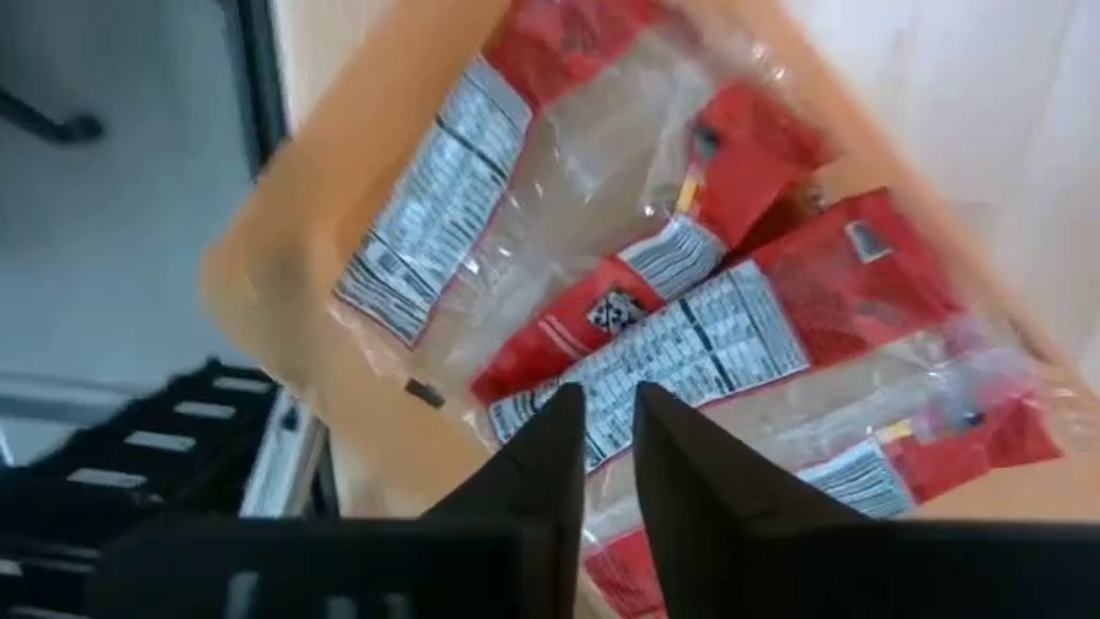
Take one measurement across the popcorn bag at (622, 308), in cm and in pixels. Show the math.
Real size ≈ 29.1 cm
Opposite edges: (210, 308), (1025, 308)
Apparent size = 1025 − 210 = 815 px
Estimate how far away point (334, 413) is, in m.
0.206
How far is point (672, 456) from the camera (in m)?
0.077
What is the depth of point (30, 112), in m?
1.070
